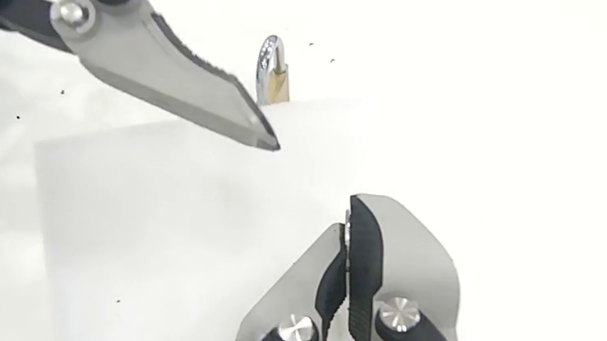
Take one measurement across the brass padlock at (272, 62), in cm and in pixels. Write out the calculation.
Real span: about 3.8 cm
Edges: (272, 35), (272, 103)
Span in pixels = 103 - 35 = 68 px
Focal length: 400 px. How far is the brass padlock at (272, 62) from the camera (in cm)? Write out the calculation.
Depth = focal length * real span / span in pixels = 400 * 3.8 / 68 = 22.4 cm
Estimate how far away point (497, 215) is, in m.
0.24
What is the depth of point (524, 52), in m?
0.32
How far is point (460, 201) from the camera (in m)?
0.24
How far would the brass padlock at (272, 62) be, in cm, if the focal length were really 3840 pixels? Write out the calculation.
Depth = focal length * real span / span in pixels = 3840 * 3.8 / 68 = 214.6 cm
